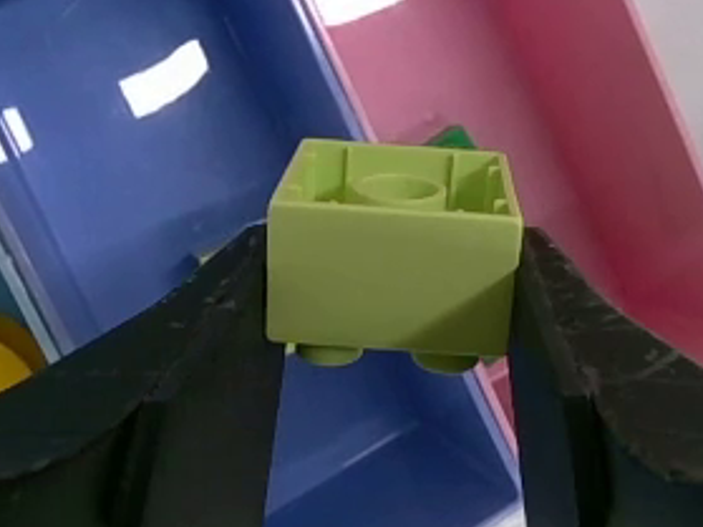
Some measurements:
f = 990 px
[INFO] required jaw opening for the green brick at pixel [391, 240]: 3.1 cm
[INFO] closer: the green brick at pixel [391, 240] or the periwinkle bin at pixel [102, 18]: The green brick
